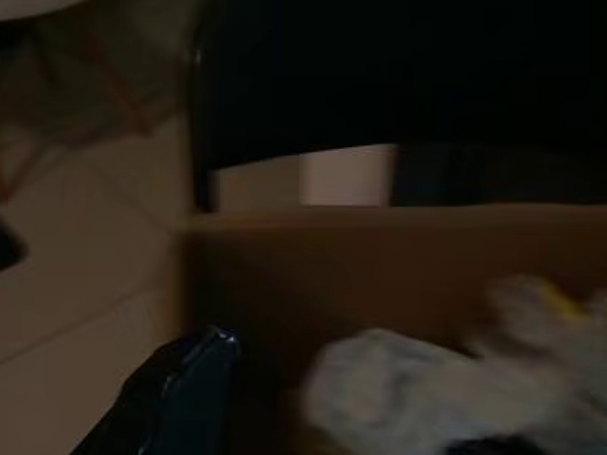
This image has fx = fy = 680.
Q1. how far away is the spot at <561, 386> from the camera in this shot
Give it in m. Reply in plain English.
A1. The depth at the spot at <561, 386> is 0.419 m.

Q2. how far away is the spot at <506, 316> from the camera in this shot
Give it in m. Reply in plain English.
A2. The depth at the spot at <506, 316> is 0.471 m.

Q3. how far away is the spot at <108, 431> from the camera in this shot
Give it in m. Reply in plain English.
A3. The depth at the spot at <108, 431> is 0.080 m.

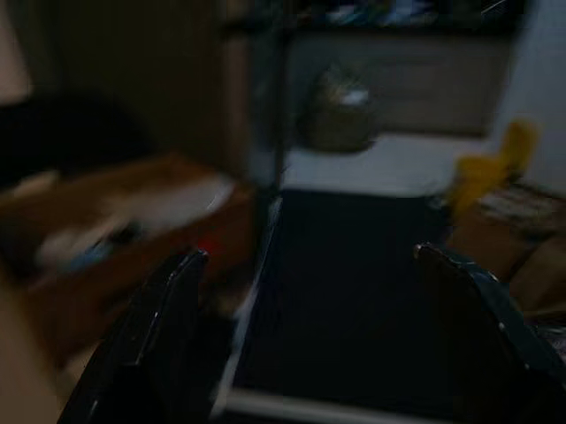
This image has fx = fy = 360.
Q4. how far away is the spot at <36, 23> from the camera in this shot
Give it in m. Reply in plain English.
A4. The depth at the spot at <36, 23> is 0.896 m.

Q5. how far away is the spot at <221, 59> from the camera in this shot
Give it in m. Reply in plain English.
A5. The depth at the spot at <221, 59> is 0.895 m.

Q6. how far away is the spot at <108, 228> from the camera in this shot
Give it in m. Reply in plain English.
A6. The depth at the spot at <108, 228> is 0.760 m.

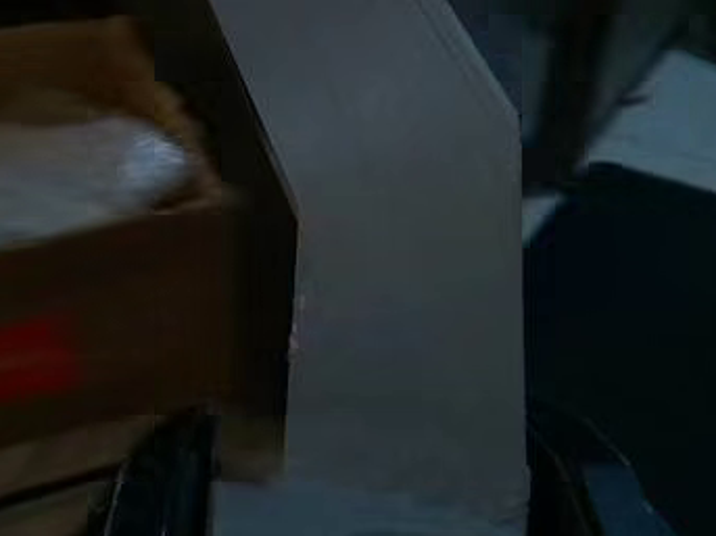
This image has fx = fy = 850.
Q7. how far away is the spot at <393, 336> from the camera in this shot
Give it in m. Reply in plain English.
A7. The depth at the spot at <393, 336> is 0.090 m.

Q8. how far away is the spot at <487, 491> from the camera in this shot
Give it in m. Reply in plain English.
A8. The depth at the spot at <487, 491> is 0.080 m.

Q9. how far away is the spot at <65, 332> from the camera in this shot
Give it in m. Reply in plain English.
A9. The depth at the spot at <65, 332> is 0.515 m.

